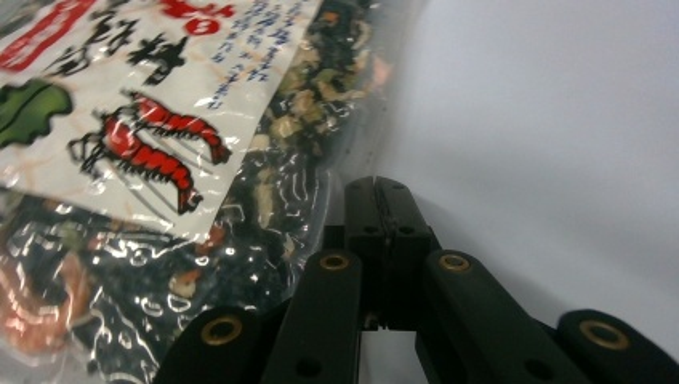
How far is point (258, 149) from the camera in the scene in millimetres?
107

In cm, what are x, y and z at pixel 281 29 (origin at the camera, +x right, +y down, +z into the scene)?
(-2.3, -6.5, 14.0)

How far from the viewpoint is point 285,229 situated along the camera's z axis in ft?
0.321

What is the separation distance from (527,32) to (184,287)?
6.57 inches

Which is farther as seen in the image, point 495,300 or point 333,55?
point 333,55

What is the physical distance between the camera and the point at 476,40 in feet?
0.503

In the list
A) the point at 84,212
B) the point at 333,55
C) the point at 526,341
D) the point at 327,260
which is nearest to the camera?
the point at 526,341

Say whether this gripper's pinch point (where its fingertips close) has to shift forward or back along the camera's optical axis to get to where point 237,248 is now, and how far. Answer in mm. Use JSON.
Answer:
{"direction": "back", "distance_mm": 19}

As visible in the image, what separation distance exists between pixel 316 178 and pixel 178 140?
0.044 metres

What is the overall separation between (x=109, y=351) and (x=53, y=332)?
0.052ft

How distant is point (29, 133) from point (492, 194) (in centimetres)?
16.2

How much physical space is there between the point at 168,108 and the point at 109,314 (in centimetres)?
6.5

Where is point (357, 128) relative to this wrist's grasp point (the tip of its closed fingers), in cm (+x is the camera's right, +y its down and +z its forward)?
(-0.2, -2.9, 1.4)

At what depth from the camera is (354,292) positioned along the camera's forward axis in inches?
2.48

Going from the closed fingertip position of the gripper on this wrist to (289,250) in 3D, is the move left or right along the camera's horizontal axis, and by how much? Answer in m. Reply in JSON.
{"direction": "left", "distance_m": 0.023}

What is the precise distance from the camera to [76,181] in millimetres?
101

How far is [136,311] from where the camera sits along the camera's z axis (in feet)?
0.288

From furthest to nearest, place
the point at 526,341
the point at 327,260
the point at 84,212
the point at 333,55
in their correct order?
the point at 333,55 → the point at 84,212 → the point at 327,260 → the point at 526,341

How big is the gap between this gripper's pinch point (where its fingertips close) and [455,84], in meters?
0.075

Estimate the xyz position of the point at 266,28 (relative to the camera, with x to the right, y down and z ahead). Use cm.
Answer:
(-2.9, -6.7, 14.2)

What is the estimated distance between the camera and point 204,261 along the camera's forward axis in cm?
9.2

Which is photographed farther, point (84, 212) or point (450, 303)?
point (84, 212)

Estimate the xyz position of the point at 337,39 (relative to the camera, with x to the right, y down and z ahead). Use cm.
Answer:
(-0.1, -6.2, 14.2)

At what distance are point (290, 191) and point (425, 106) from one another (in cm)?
7.5

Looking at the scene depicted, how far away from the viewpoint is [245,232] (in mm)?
95

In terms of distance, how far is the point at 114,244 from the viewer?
93 millimetres

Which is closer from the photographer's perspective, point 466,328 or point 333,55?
point 466,328
